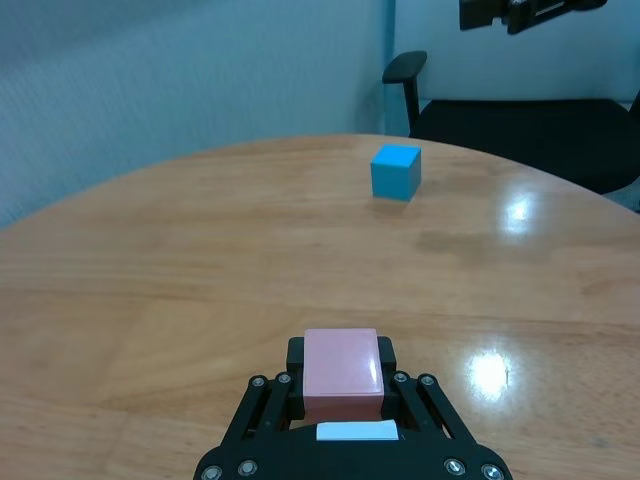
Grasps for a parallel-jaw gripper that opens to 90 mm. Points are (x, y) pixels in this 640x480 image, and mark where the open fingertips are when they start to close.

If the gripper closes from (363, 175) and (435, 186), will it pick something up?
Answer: Yes

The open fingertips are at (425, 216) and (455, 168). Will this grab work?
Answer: No

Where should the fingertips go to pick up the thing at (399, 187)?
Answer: [[367, 176], [430, 185]]

